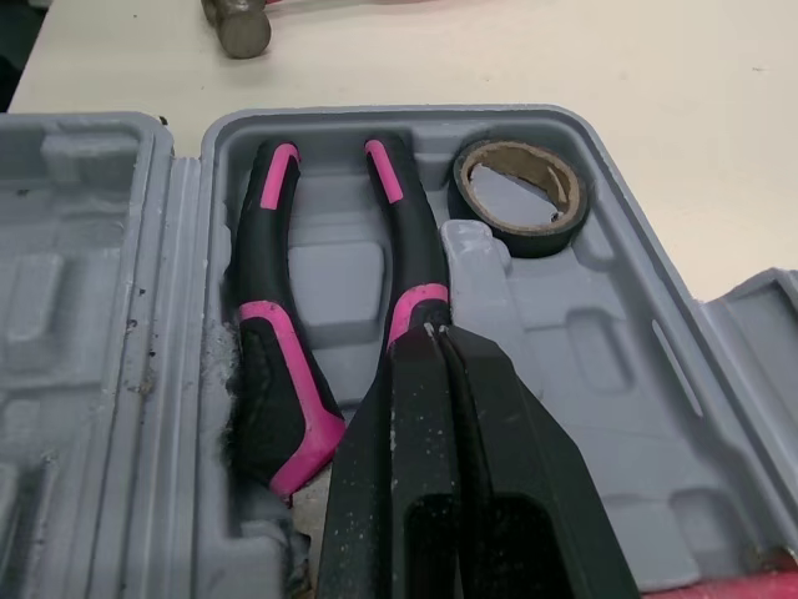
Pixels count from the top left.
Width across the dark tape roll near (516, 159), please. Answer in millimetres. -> 42 mm
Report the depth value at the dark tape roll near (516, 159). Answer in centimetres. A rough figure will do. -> 15 cm
